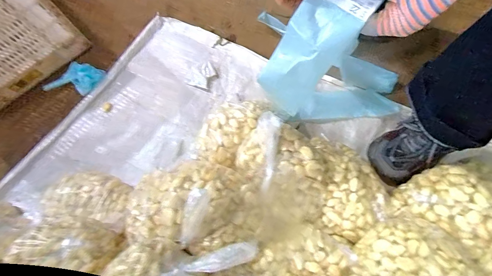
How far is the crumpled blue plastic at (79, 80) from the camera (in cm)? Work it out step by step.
Edge pixels: (42, 89), (106, 72)
Actual size ≈ 16.9 cm
Apparent size = sqrt((106 - 42)^2 + (89 - 72)^2) = 66 px
Focal length ≈ 260 px
Depth = focal length * actual size / apparent size = 260 * 16.9 / 66 = 66.6 cm
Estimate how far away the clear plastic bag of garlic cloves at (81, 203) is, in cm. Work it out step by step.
Edge pixels: (43, 192), (126, 210)
Actual size ≈ 17.5 cm
Apparent size = sqrt((126 - 43)^2 + (210 - 192)^2) = 85 px
Depth = focal length * actual size / apparent size = 260 * 17.5 / 85 = 53.5 cm
